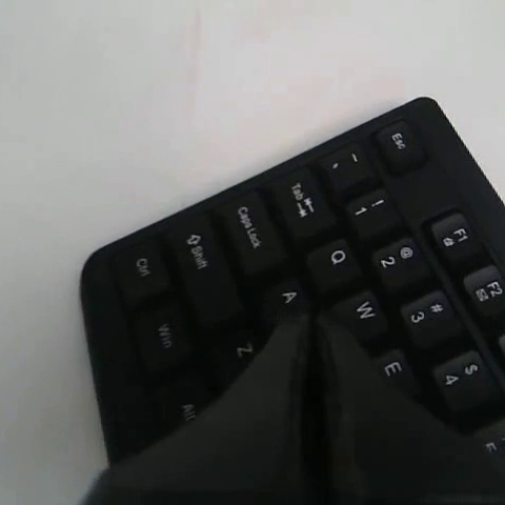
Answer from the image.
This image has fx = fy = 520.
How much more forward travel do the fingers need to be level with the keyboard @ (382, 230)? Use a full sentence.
The along-axis distance from the fingertips to the keyboard @ (382, 230) works out to 5 cm.
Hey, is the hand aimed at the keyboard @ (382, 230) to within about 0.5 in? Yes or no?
No
